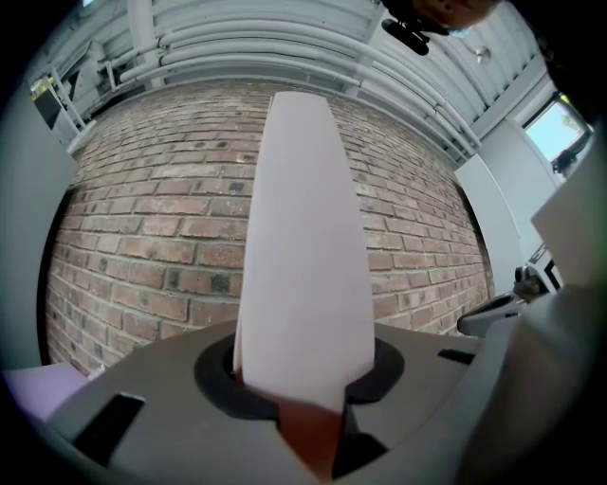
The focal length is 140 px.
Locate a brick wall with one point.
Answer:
(153, 219)

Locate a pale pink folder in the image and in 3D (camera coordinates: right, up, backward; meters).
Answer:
(304, 237), at (0.001, 0.002, -0.064)

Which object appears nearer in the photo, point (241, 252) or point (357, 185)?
point (241, 252)

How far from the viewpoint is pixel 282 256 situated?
61mm

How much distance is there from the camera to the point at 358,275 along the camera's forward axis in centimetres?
6.1

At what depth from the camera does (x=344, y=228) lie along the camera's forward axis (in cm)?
6.7

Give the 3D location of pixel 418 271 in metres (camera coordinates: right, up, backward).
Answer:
(0.375, -0.093, -0.383)

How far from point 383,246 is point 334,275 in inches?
15.07

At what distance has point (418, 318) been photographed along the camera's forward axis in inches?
12.91

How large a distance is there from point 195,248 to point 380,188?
0.59 m

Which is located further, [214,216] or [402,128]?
[402,128]

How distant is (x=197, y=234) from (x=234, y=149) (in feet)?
0.96

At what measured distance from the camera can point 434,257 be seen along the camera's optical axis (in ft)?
1.41

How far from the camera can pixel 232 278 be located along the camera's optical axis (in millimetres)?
264

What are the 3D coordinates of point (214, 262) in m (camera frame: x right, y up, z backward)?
(-0.179, -0.041, -0.265)

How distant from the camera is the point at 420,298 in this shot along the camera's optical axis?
352 millimetres

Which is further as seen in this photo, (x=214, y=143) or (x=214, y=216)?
(x=214, y=143)

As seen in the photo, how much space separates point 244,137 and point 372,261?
558 millimetres

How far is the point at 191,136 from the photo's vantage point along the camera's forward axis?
1.178 ft
